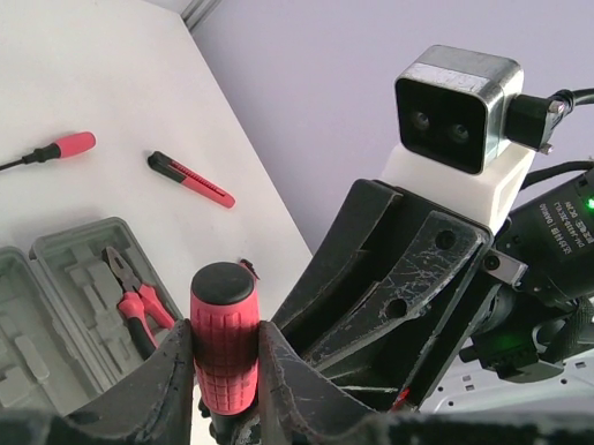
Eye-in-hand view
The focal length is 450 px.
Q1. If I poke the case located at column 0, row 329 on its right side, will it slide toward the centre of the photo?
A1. no

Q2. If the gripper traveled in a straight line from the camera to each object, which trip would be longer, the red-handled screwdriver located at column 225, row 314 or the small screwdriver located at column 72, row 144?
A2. the small screwdriver

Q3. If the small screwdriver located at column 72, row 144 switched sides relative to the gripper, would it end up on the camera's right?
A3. yes

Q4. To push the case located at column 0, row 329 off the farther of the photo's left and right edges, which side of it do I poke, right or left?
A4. left

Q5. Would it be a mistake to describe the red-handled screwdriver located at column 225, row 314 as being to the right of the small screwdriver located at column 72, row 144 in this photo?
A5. no

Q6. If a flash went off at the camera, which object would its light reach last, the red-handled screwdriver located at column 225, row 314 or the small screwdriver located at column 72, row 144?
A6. the small screwdriver

